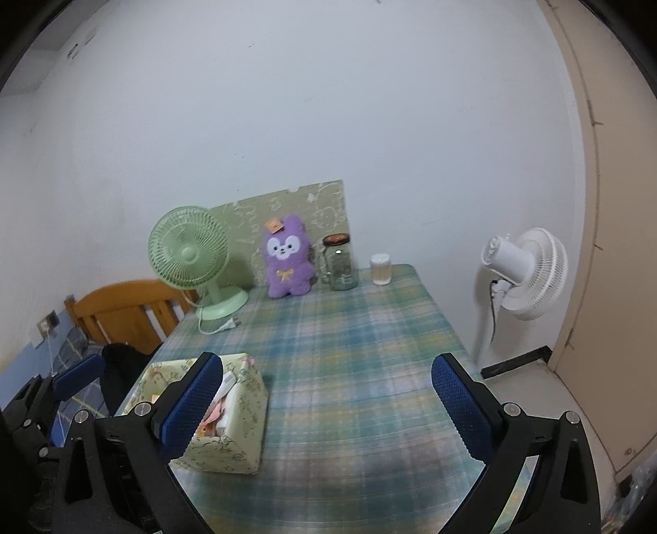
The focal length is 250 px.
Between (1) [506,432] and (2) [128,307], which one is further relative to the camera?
(2) [128,307]

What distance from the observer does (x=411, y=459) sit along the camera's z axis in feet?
0.810

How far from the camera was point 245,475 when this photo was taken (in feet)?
0.835

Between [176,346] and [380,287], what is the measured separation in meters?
0.563

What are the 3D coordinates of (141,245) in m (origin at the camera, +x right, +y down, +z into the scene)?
(-0.673, -0.136, 0.739)

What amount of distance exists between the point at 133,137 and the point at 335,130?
0.690 metres

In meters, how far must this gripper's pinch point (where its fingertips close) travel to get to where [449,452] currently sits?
0.259

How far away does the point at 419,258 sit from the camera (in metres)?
0.767

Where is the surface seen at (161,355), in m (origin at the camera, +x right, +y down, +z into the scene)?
(-0.424, 0.187, 0.535)

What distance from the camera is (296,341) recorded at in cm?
51.8

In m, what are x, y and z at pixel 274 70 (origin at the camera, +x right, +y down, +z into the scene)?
(-0.147, -0.604, 0.518)

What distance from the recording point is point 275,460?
0.278m

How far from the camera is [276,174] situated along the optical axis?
66.3cm

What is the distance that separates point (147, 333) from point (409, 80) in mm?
1337

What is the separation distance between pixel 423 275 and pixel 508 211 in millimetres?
395

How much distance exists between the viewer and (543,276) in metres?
0.500

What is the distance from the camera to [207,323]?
2.112 feet

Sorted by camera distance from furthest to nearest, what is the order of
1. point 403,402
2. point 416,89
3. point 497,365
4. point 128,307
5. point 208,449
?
1. point 497,365
2. point 128,307
3. point 416,89
4. point 403,402
5. point 208,449

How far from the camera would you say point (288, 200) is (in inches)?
27.44

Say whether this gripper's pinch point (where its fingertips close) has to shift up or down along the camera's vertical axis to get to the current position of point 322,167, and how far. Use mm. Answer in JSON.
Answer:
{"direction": "up", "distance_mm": 357}

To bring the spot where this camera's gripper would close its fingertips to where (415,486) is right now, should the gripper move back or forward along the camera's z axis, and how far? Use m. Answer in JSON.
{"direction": "forward", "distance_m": 0.081}

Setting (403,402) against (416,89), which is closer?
(403,402)

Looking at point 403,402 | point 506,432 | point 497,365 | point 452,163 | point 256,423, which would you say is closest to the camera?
point 506,432

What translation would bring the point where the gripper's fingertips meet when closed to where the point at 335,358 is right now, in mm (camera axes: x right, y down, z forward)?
(15, 103, 322)

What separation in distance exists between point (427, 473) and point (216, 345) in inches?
20.00

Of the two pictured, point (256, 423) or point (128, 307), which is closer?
point (256, 423)

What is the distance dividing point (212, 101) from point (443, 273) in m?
0.918
